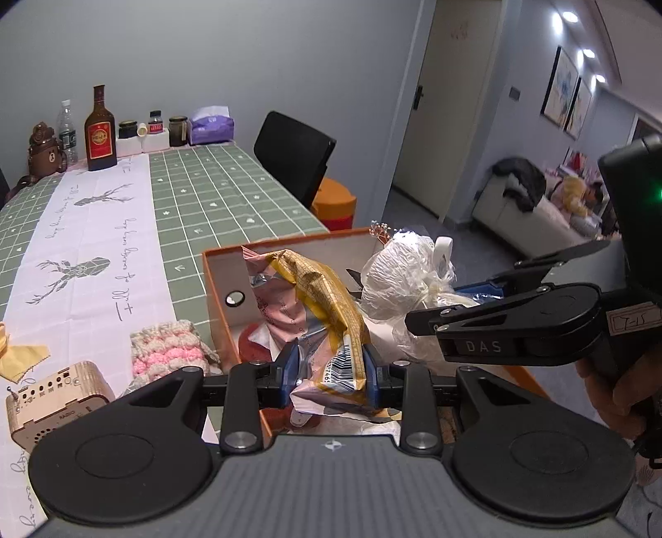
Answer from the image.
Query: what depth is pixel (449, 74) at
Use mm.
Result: roughly 2070 millimetres
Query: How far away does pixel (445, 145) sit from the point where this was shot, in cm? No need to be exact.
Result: roughly 231 centimetres
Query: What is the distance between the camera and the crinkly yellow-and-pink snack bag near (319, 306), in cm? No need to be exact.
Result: roughly 15 centimetres
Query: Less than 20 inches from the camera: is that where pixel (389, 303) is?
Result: yep
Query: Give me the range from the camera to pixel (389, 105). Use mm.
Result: roughly 1300 millimetres
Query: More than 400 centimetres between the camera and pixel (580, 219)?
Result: nope
